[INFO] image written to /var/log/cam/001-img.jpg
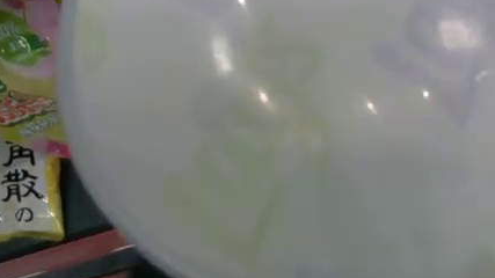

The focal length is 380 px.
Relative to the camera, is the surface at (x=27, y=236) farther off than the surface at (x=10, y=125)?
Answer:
yes
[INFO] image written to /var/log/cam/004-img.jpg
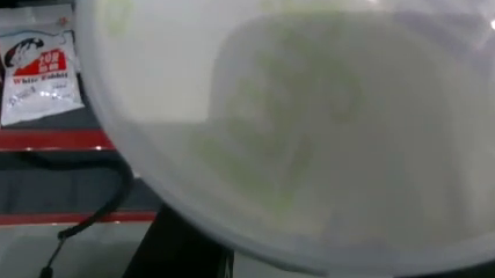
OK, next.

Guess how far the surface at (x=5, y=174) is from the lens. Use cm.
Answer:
106.9 cm
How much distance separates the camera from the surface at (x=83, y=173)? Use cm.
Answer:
108.3 cm
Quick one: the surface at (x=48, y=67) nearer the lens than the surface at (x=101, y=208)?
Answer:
yes
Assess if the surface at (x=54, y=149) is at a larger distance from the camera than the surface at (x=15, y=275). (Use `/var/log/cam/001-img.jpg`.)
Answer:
no
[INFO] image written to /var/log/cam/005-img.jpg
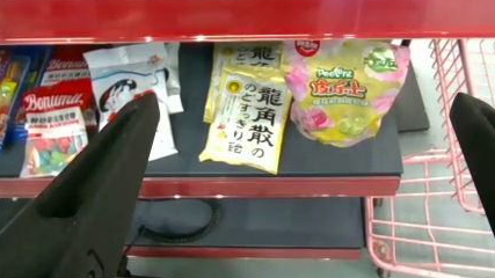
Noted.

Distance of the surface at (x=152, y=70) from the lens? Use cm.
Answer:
67.9 cm
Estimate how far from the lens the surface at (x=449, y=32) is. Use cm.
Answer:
26.0 cm
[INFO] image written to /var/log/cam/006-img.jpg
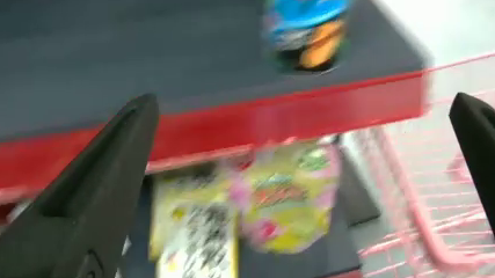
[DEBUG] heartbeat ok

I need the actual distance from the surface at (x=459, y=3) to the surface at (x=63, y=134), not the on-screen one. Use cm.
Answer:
245.0 cm
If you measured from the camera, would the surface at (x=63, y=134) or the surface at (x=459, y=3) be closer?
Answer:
the surface at (x=63, y=134)
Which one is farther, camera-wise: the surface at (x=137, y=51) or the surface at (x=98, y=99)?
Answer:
the surface at (x=137, y=51)
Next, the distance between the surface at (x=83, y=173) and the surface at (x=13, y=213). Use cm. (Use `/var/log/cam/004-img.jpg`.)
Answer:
19.8 cm
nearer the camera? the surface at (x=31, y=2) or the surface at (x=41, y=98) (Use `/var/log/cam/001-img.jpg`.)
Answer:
the surface at (x=31, y=2)
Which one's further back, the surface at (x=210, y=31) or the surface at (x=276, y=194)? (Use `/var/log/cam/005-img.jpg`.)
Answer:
the surface at (x=276, y=194)
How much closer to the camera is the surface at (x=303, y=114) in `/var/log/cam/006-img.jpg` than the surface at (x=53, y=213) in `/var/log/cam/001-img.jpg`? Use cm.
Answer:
11.5 cm
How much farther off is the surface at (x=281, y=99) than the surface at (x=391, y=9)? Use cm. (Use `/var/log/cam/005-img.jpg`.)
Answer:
41.4 cm
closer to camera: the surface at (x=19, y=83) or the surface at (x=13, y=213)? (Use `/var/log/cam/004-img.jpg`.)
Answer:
the surface at (x=19, y=83)
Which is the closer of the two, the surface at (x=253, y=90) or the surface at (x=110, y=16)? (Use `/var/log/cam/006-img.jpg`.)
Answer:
the surface at (x=253, y=90)
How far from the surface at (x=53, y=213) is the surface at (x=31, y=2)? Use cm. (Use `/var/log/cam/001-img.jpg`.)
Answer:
26.2 cm
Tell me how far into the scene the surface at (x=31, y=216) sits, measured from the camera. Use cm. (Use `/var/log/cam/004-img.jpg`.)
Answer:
105.4 cm
